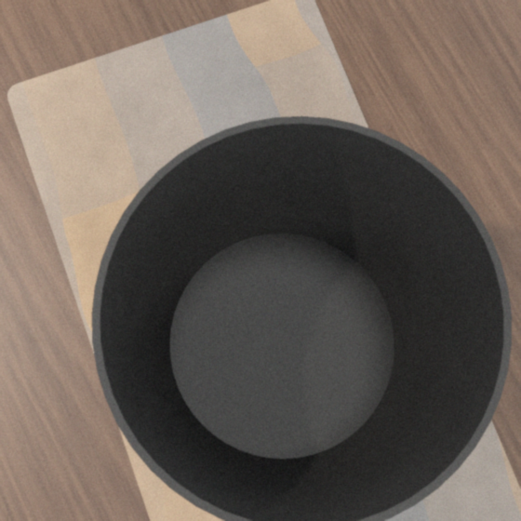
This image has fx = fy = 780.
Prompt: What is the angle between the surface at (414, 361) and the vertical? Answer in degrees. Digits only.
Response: 13

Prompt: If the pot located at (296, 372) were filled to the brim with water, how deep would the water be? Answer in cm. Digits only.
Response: 16.7

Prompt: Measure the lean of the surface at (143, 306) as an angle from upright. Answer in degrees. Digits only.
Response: 10

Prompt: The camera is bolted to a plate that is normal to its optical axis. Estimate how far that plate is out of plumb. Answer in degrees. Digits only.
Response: 79

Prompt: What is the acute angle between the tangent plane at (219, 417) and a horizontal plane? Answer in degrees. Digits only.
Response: 0

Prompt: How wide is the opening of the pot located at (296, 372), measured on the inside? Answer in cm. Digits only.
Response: 20.9

